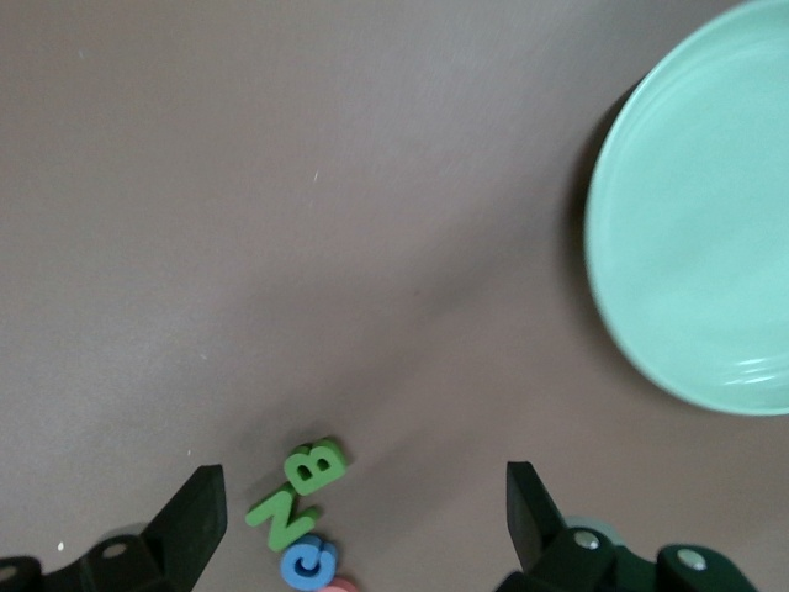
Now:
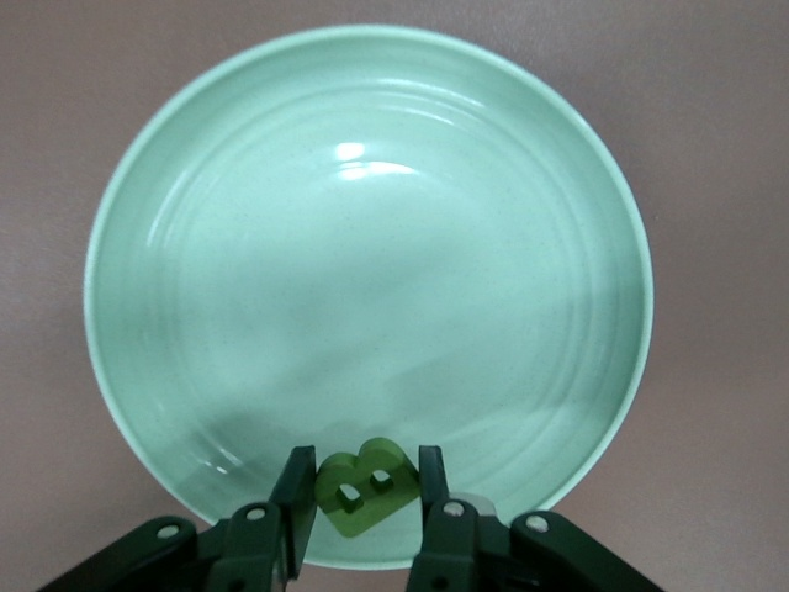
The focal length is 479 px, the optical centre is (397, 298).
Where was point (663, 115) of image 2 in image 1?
out of view
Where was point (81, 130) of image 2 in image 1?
[531, 135]
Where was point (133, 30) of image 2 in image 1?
[560, 56]
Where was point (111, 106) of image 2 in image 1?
[550, 113]
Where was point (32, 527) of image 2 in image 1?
[515, 454]
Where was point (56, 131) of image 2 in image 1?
[513, 141]
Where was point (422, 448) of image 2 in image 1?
on the gripper
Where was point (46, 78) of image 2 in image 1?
[505, 106]
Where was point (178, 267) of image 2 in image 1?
[616, 213]
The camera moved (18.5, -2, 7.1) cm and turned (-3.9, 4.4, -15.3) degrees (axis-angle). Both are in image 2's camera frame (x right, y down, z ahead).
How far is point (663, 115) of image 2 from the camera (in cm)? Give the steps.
Match in image 1: out of view, so can't triangulate
Depth ≈ 17.4 cm
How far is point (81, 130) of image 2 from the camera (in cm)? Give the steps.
Match in image 1: (531, 135)
Lens distortion: small
With the camera's turn undone = (531, 135) rotated by (3.9, -4.4, 15.3) degrees = (537, 139)
Parallax in x = 537 - 81 = 456 px
Pixels from centre = 537 - 397 = 140 px
Depth = (focal length * move right - pixels from centre * move ahead) / parallax = (479 * 18.5 - 140 * 7.1) / 456 = (8861.5 - 994) / 456 = 7867.5 / 456 = 17.3 cm
